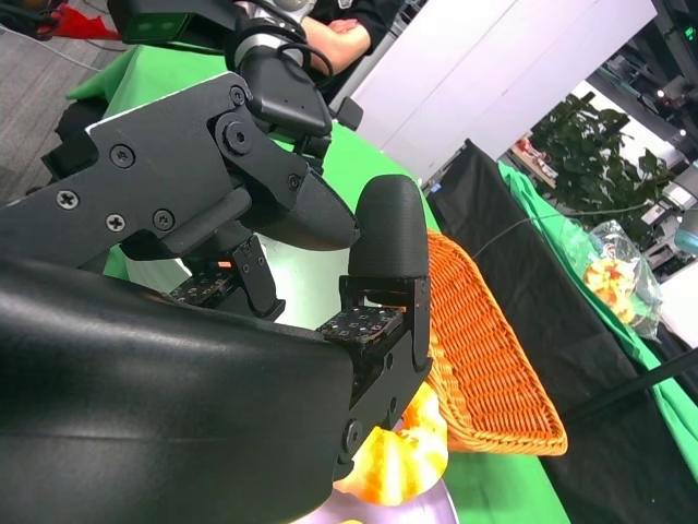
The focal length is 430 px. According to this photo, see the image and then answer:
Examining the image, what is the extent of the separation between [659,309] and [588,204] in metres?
3.207

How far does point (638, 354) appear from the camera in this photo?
81.3 cm

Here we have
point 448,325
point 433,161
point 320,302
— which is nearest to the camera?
point 320,302

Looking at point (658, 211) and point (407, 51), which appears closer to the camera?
point (658, 211)

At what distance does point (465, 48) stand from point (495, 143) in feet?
2.141

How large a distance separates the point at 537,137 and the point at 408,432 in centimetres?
446.8

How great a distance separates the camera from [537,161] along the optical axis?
117.76 inches

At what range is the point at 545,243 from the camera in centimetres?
99.8

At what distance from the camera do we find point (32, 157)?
1243mm

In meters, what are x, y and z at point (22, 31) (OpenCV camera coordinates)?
(-1.248, -0.861, 1.577)

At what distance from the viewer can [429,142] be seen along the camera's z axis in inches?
101.32

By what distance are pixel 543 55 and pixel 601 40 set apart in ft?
1.096

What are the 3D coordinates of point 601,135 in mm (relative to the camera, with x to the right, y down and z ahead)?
(2300, -1170, 3932)

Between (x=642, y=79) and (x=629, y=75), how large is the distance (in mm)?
194

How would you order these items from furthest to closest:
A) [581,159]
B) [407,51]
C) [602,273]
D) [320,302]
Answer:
[581,159]
[407,51]
[602,273]
[320,302]

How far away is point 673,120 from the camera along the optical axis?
512.3 cm

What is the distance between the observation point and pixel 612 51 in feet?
7.769

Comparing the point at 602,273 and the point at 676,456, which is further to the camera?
the point at 602,273

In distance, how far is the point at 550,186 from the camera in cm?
299.6

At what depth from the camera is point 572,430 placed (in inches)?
32.09

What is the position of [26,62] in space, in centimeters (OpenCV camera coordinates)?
(-117.3, -70.7, 149.8)

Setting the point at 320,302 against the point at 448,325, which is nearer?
the point at 320,302

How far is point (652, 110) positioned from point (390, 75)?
453.0 centimetres
